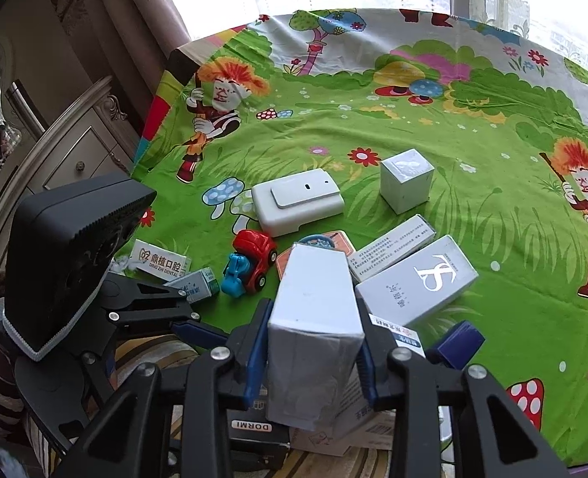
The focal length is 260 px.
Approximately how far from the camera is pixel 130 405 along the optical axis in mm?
53

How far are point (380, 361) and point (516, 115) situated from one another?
16.58 inches

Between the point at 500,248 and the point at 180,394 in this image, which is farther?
the point at 500,248

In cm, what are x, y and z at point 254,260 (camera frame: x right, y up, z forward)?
(-3.4, -1.9, 22.3)

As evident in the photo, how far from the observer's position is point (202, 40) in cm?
34.1

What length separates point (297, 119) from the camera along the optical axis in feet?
1.176

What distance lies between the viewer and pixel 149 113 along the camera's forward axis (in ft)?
1.084

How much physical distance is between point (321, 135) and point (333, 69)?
0.602 feet

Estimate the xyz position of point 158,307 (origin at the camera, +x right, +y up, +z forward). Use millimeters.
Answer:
(-98, -49, 163)

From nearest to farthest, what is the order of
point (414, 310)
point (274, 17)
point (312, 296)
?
point (312, 296) < point (414, 310) < point (274, 17)

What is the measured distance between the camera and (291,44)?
0.411m

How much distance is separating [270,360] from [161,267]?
0.658 feet

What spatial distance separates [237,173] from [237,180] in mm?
13

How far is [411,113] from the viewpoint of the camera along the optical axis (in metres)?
0.318

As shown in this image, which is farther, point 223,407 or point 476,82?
point 476,82

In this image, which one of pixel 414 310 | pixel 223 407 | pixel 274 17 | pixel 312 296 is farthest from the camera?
pixel 274 17

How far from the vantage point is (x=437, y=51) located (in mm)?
313

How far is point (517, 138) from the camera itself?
240 millimetres

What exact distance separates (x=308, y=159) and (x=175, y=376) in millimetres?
280

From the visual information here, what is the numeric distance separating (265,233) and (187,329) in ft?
0.372

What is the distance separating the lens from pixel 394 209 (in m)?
0.235

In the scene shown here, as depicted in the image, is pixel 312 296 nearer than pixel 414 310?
Yes

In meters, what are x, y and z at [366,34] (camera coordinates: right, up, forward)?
(0.128, 0.387, 0.362)
